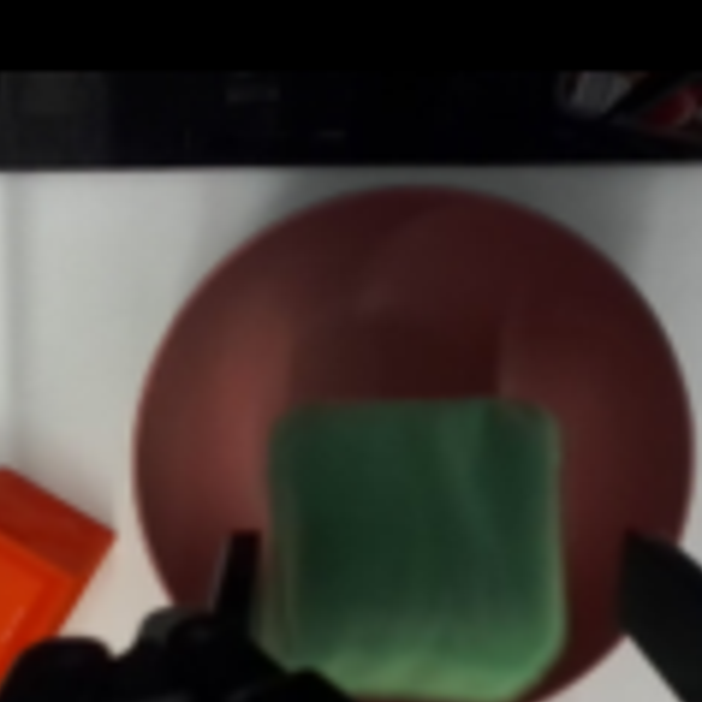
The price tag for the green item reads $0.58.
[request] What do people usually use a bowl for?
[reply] A bowl is normally used for holding or serving food.
[request] If I'm looking through this camera, how far away is the point at 615,389? Measure in m.
[reply] 0.249 m
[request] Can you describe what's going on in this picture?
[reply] A dark red, round bowl sits on a white surface, with a green, roughly square object with rounded corners in front of it or inside it. Part of a bright orange-red object shows at the left, and black gripper parts reach in from the bottom corners. The area beyond the white surface is very dark.
[request] Let me know the depth of the point at 419,544. Measure in m.
[reply] 0.142 m
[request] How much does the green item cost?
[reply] $0.58
[request] From where the camera is, is the spot at pixel 443,490 the more distant one compared to the spot at pixel 437,353? (Y/N)
[reply] N
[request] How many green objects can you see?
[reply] Just one
